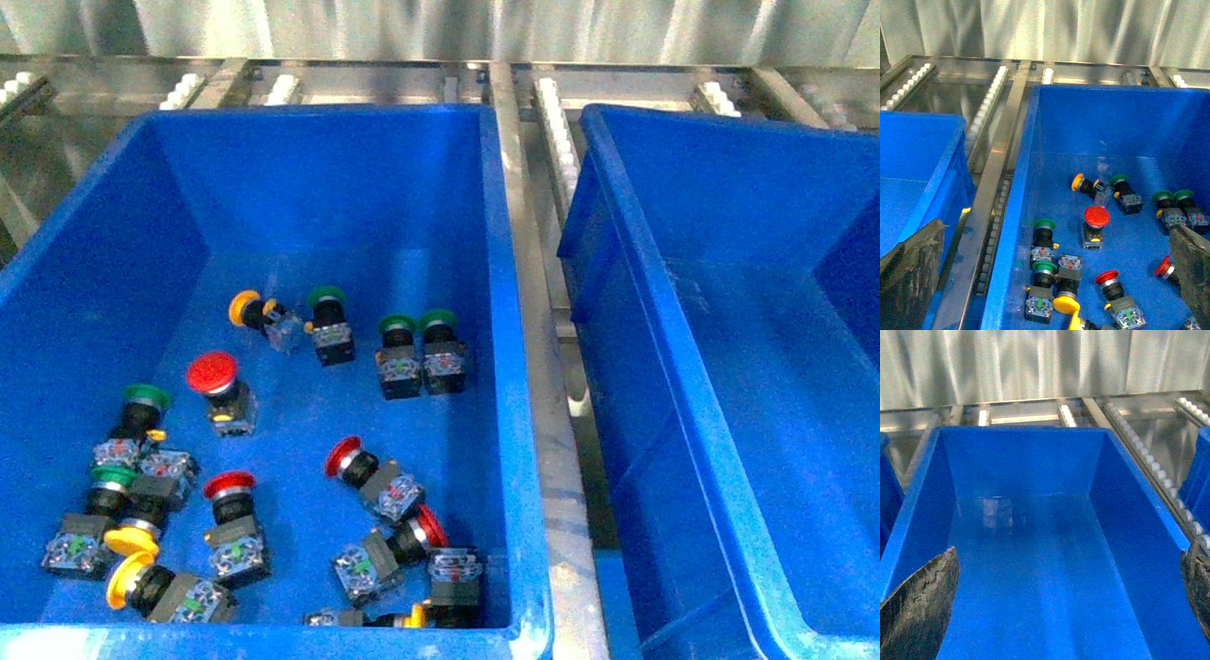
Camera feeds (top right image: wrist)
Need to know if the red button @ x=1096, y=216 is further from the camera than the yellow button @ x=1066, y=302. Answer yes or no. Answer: yes
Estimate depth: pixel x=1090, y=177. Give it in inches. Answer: The depth is 23.5 in.
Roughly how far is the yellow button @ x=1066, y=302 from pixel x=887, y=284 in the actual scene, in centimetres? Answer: The distance is about 33.9 cm.
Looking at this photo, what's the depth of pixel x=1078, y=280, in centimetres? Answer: It's about 38.4 cm away.
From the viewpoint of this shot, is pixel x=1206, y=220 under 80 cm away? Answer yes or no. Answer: yes
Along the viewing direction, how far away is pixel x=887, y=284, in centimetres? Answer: Roughly 6.8 cm from the viewpoint.
